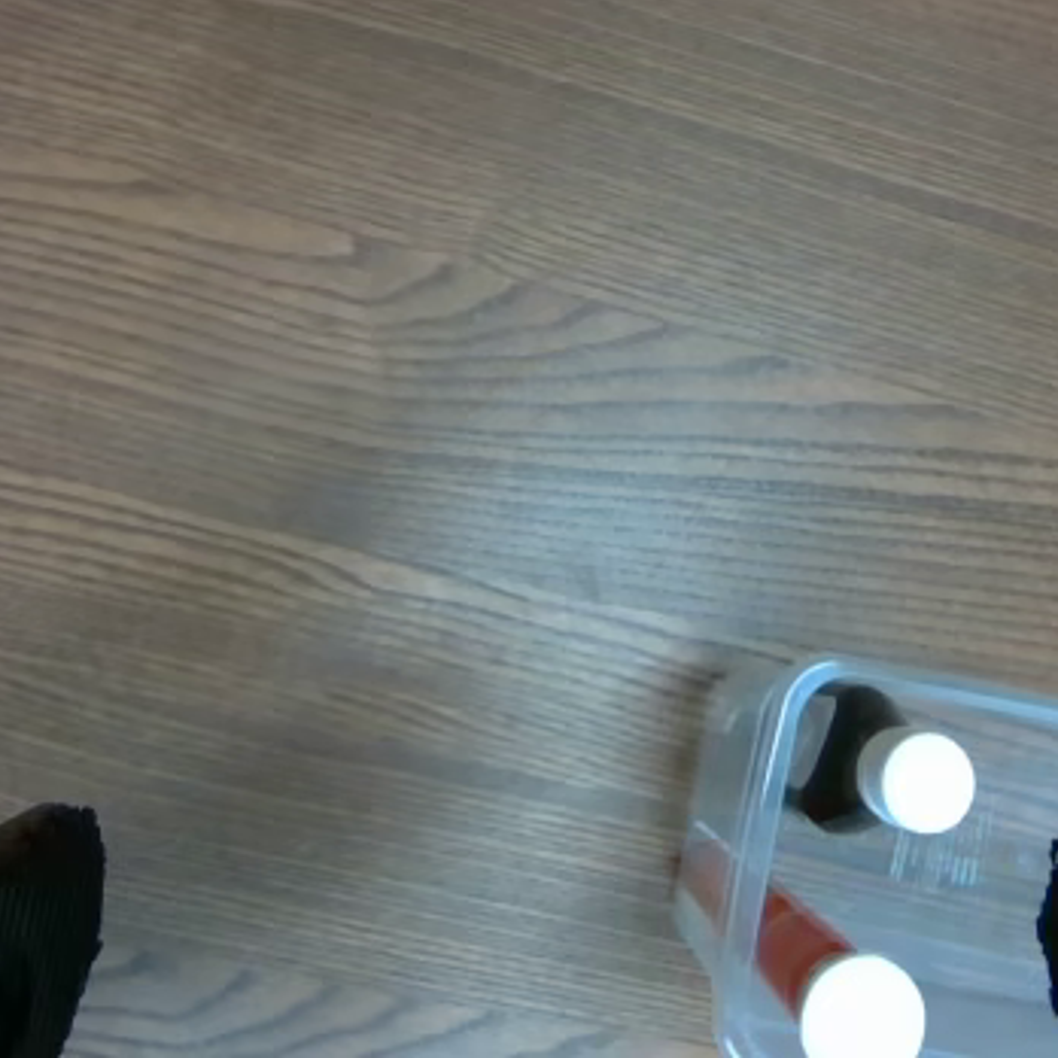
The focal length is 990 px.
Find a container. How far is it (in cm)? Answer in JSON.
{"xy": [925, 895], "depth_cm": 41.1}
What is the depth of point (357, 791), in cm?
37.9
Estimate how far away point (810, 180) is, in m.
0.430
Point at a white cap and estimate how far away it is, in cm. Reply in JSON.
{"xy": [913, 767], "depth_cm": 29.5}
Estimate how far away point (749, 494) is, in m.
0.414
